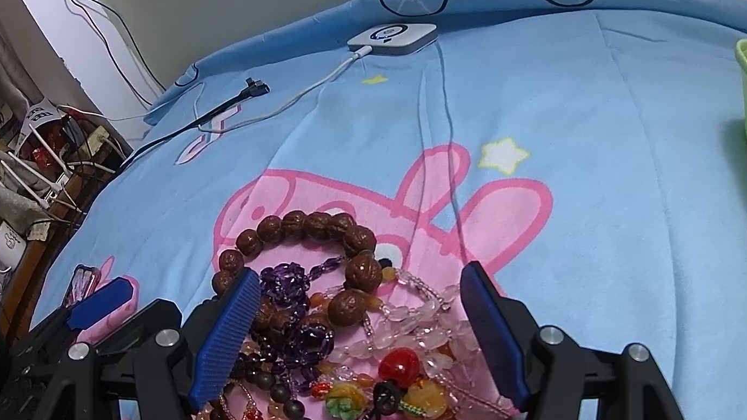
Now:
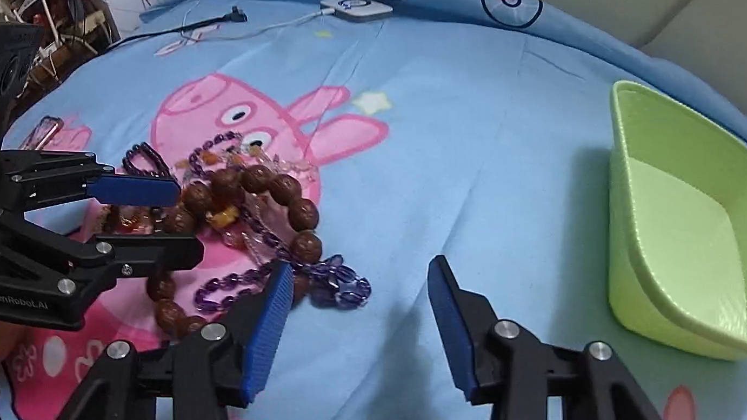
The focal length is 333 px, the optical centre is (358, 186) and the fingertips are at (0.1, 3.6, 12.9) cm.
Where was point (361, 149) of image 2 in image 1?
[536, 230]
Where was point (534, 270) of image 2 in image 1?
out of view
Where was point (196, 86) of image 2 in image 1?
[250, 194]
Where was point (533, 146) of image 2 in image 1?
[688, 147]
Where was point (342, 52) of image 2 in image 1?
[417, 95]
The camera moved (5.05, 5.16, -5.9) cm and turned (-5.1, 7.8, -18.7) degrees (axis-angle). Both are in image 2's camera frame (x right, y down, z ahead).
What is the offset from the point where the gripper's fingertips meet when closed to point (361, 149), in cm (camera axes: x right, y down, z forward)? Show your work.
Same point in image 1: (536, 230)
Lens distortion: too large to triangulate
Depth ≈ 20.5 cm
Right of the camera = (x − centre x) × depth ÷ focal length = (361 − 358) × 20.5 ÷ 333 = 0.2 cm
Down from the camera = (y − centre y) × depth ÷ focal length = (149 − 186) × 20.5 ÷ 333 = -2.3 cm
Offset = (right, down, depth) − fingertips = (0.2, -2.3, 20.5) − (0.1, 3.6, 12.9) = (0.1, -5.9, 7.6) cm
If I closed now, would that point be between the fingertips? no
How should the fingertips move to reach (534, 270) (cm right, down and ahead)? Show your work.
Same point in image 1: out of view, so can't triangulate
Depth ≈ 14.0 cm
Right of the camera ≈ 8.5 cm
Down from the camera ≈ 4.0 cm
Offset = (right, down, depth) − fingertips = (8.5, 4.0, 14.0) − (0.1, 3.6, 12.9) = (8.4, 0.4, 1.1) cm
If I closed now, would that point be between the fingertips? no
